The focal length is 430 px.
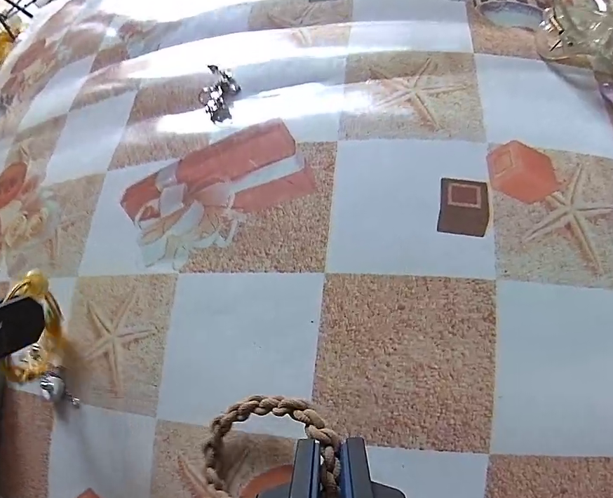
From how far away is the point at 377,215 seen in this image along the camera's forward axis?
0.17 m

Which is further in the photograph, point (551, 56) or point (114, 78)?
point (114, 78)

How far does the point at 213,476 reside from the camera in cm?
14.2

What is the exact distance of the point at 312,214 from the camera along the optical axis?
18.3 centimetres

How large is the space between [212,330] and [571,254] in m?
0.15

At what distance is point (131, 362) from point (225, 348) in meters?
0.05

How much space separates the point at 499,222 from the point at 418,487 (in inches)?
4.20

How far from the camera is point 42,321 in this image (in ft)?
0.47

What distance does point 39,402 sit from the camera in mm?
186

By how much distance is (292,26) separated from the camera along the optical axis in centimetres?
24.0

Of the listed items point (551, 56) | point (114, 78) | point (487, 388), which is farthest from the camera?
point (114, 78)

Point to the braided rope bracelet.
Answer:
[261, 407]

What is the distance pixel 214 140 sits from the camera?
0.22 meters

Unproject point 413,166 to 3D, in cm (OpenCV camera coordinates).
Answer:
(4.5, -3.7, 18.1)

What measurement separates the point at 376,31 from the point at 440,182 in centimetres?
10.9

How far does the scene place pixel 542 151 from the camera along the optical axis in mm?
170

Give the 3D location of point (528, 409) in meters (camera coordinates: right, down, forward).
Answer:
(0.079, 0.054, 0.131)

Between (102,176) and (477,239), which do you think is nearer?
(477,239)
